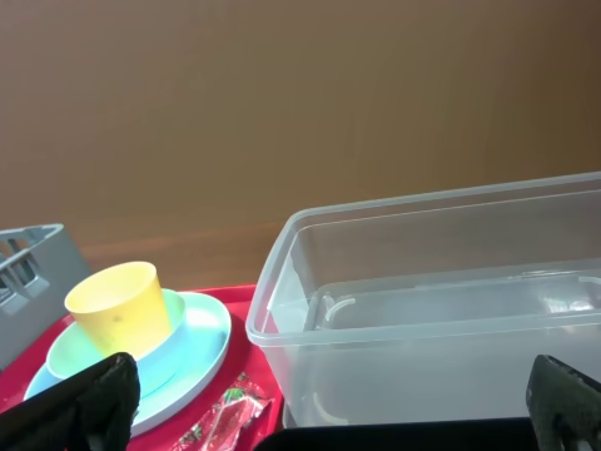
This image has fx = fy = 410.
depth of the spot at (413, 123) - 55.8 cm
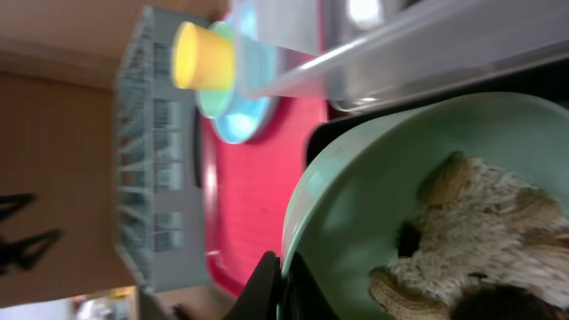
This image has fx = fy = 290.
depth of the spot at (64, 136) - 84.5 cm
